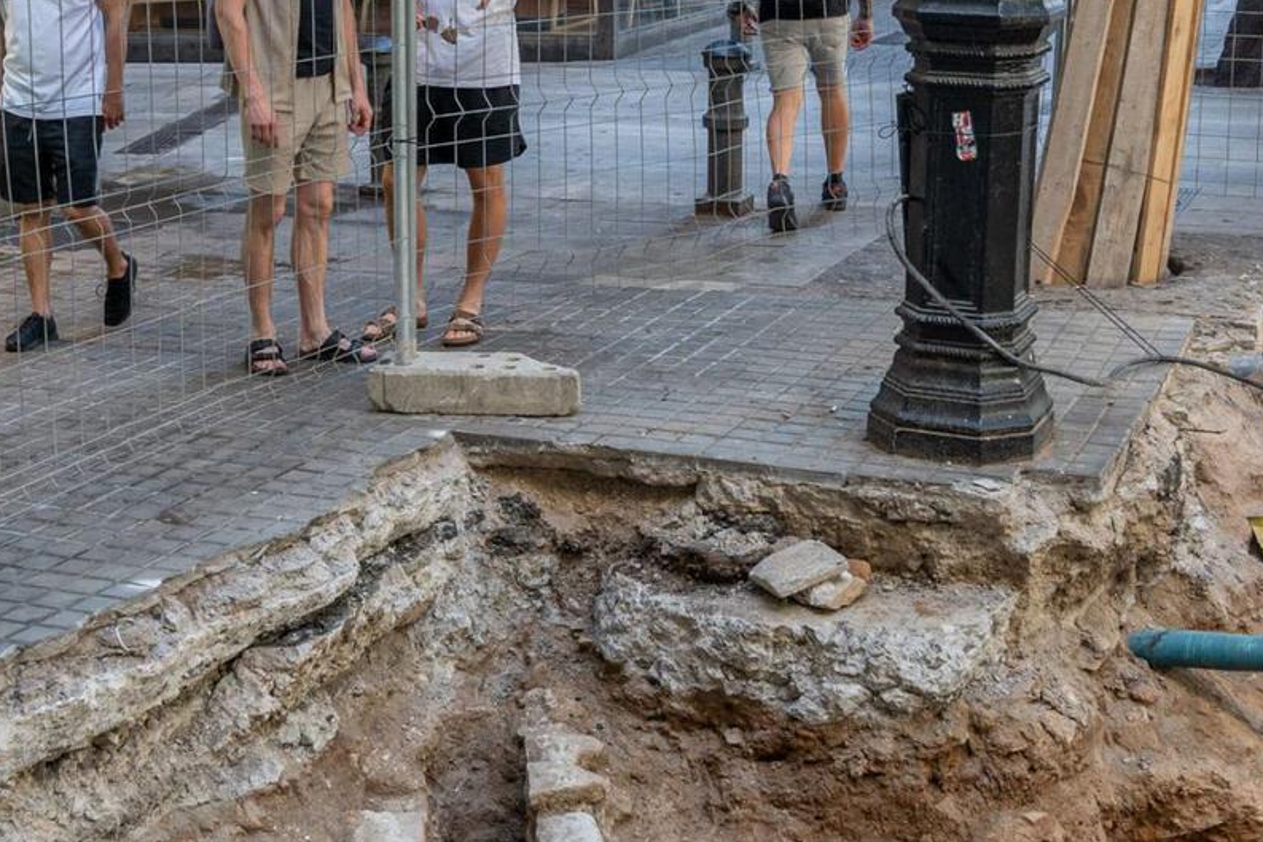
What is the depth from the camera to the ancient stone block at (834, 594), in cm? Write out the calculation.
Opposite edges: (808, 608), (864, 579)
True span parallel to the image plane: about 16.4 cm
Span in pixels = sqrt((864 - 808)^2 + (608 - 579)^2) = 63 px
Focal length: about 2170 px
Depth = focal length * true span / span in pixels = 2170 * 16.4 / 63 = 564.9 cm
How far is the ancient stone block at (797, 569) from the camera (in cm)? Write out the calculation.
Opposite edges: (756, 588), (831, 547)
True span parallel to the image plane: about 22.4 cm
Span in pixels = sqrt((831 - 756)^2 + (588 - 547)^2) = 85 px
Depth = focal length * true span / span in pixels = 2170 * 22.4 / 85 = 571.9 cm
